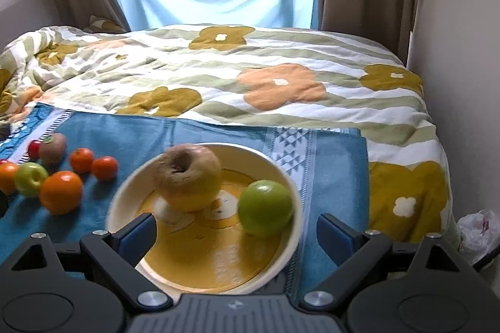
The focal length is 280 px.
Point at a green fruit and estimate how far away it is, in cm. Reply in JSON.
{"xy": [265, 208], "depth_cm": 25.9}
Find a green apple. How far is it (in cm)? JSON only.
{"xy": [29, 177], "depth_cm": 31.9}
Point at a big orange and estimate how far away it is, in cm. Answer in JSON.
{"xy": [60, 193], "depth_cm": 29.7}
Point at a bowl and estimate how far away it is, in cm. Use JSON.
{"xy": [240, 158], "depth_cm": 34.4}
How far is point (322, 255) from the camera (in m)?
0.257
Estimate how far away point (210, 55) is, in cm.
108.4
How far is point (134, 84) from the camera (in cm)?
98.2
